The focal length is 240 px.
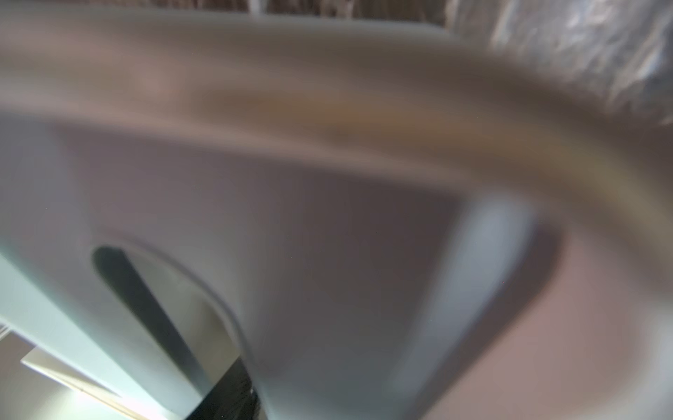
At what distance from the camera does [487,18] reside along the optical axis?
0.049 metres

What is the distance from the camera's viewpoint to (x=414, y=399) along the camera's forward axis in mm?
82

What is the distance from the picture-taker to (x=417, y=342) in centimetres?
7.0

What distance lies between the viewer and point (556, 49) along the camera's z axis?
0.049 m

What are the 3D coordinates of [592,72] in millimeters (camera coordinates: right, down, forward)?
(55, -29, 50)

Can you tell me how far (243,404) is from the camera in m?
0.071

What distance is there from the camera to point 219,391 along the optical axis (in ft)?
0.215

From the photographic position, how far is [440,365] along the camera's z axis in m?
0.073

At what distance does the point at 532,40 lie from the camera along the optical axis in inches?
1.95

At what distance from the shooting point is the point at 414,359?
0.238 ft
